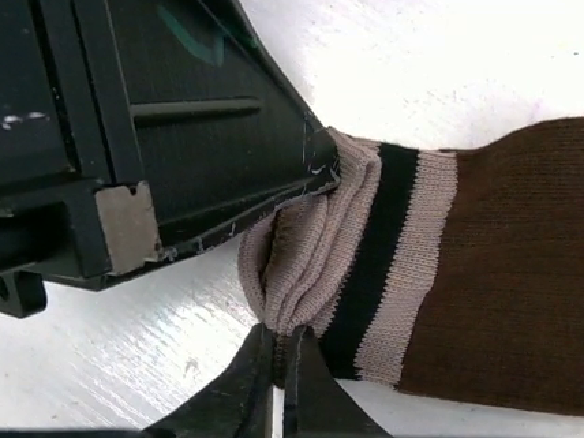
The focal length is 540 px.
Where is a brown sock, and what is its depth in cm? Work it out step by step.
Pixel: (542, 269)
Opposite edges: (506, 137), (506, 405)
Size in pixels = 405 - 137 = 268 px
True size ≈ 7.3 cm
Distance = focal length × true size / size in pixels = 540 × 7.3 / 268 = 14.7 cm
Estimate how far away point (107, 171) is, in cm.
7.1
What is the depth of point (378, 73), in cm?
15.6
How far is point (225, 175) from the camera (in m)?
0.107
